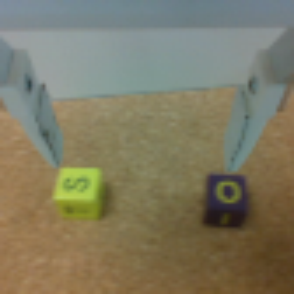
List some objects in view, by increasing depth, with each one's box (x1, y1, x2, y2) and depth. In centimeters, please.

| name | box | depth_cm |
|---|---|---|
| purple letter cube | [203, 175, 248, 228] | 31.7 |
| yellow letter cube | [52, 168, 105, 220] | 31.8 |

